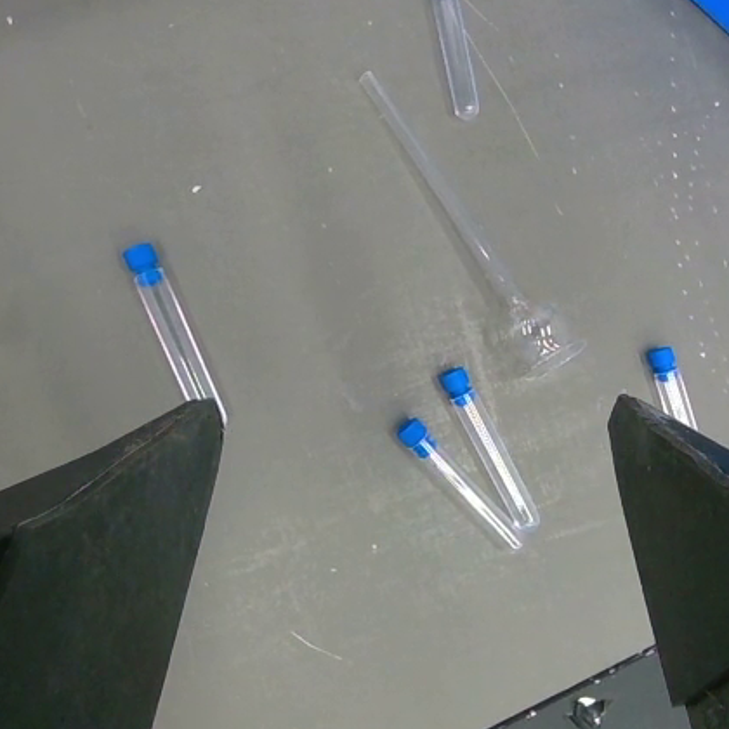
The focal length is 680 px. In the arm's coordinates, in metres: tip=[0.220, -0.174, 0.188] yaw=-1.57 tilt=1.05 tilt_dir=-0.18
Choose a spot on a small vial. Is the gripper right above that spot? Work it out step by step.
Small vial: pixel (412, 431)
Where the gripper would land: (308, 424)
Offset right in the image: about 0.047 m
Offset up in the image: about -0.003 m
Image right, in the arm's axes = (cos(yaw), sin(yaw)) = (cos(-1.57), sin(-1.57)) = (0.001, -1.000)
Image up, in the arm's axes = (-sin(yaw), cos(yaw)) = (1.000, 0.001)
Move = offset right * image right + offset up * image up = 0.047 * (0.001, -1.000) + (-0.003) * (1.000, 0.001) = (-0.003, -0.047) m
New position = tip + move = (0.220, -0.174) + (-0.003, -0.047) = (0.217, -0.221) m
Length of the move = sqrt((-0.003)^2 + (-0.047)^2) = 0.047 m
Lined up (within 0.02 m)? 0.047 >= 0.02, so no
